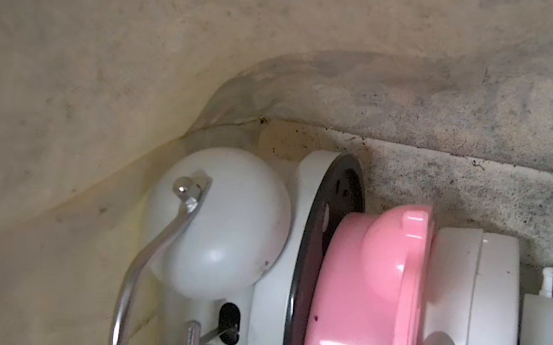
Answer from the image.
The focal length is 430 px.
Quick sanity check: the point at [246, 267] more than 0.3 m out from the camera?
no
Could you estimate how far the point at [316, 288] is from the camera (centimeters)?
15.8 cm
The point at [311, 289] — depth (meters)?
0.154 m
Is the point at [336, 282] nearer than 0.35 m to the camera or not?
yes
